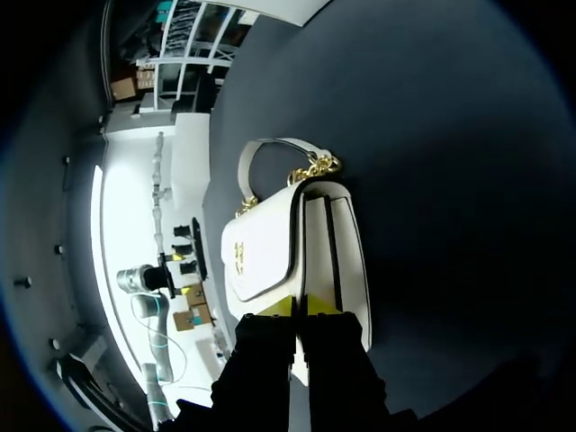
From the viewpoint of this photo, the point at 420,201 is 9.0 cm away.
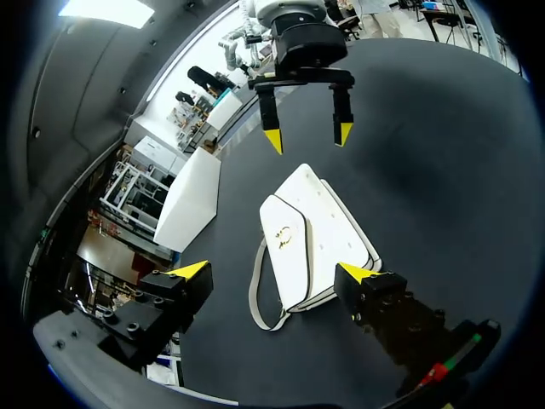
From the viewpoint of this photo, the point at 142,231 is 254.1 cm away.
